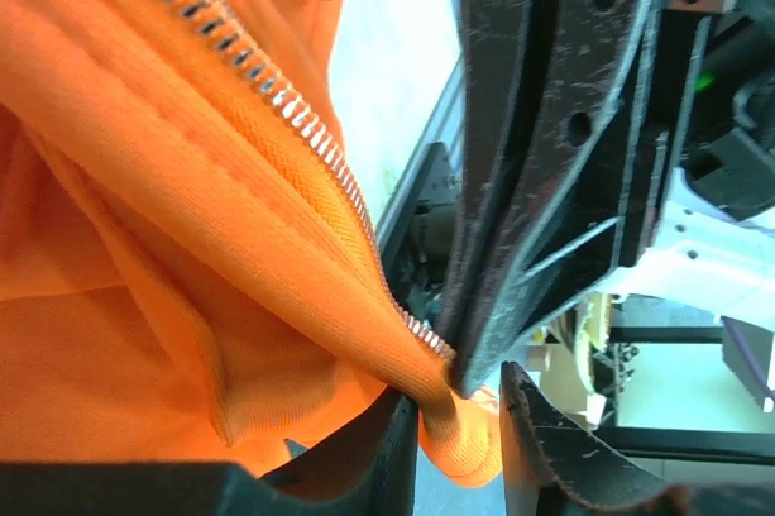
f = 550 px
Q1. What's the horizontal offset of the zipper teeth from the tool tip in this view?
A1. left 3.2cm

Q2. Does the hand's line of travel pass the jacket at a distance of 4.7cm or less?
A2. no

Q3. How far ahead, along the approach direction, is the zipper teeth from the gripper fingers?
A3. 1.4cm

